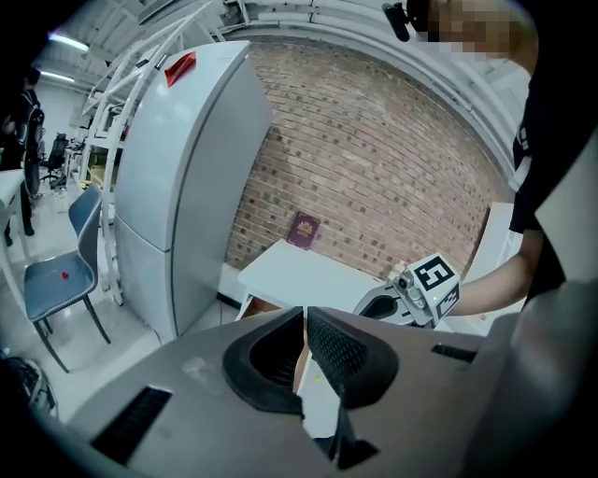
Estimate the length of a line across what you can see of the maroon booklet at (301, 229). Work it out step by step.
Actual size ~ 16.2 cm
Endpoints: (291, 225), (314, 235)
Size in pixels = sqrt((314 - 291)**2 + (235 - 225)**2) = 25 px
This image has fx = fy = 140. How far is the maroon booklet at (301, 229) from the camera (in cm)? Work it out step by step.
Depth = focal length * actual size / size in pixels = 140 * 16.2 / 25 = 90.7 cm
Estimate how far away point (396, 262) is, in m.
0.955
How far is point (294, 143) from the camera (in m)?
0.829
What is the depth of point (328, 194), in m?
0.889
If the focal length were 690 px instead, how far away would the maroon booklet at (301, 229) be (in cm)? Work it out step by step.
Depth = focal length * actual size / size in pixels = 690 * 16.2 / 25 = 447.1 cm
